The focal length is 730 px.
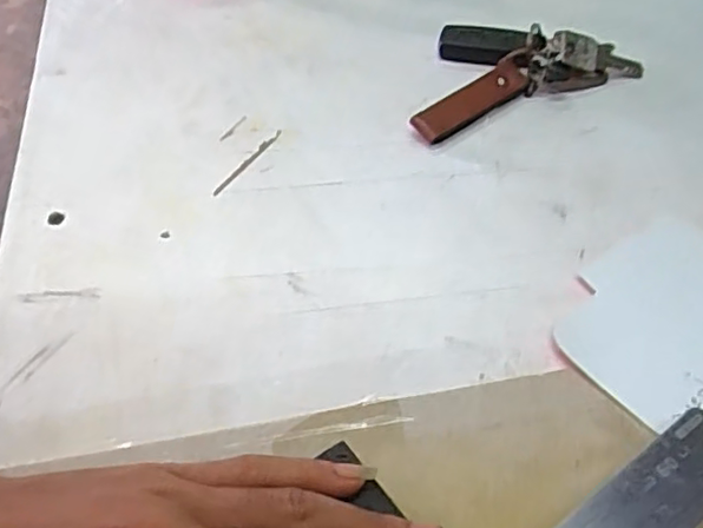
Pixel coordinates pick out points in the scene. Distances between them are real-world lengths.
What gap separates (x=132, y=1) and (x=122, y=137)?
0.17 m

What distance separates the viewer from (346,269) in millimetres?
358

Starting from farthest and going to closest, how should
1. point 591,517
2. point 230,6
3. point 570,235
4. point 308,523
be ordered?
point 230,6, point 570,235, point 591,517, point 308,523

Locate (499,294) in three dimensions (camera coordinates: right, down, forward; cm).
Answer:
(6.9, 1.4, 34.1)

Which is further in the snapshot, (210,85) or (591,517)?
(210,85)

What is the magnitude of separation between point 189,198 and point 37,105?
0.458 ft

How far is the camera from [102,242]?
0.38 m

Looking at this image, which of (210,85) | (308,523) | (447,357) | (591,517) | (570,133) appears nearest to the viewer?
(308,523)

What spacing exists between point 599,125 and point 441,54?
111 millimetres

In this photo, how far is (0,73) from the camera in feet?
5.64

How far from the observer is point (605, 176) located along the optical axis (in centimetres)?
39.1

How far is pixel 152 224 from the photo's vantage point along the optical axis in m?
0.39

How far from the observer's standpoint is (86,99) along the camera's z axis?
46.7 centimetres

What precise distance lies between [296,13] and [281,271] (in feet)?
0.80

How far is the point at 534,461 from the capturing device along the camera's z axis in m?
0.28

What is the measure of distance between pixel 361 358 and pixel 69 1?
408 millimetres

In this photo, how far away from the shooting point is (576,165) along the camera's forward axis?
0.40 metres

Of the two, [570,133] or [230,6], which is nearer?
[570,133]

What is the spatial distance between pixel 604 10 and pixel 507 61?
0.11 metres

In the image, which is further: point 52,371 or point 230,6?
point 230,6

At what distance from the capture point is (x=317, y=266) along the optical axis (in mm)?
359

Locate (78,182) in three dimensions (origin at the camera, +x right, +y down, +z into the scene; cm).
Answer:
(-15.3, -4.6, 41.0)

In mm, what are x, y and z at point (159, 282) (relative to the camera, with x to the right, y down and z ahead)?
(-93, 9, 356)
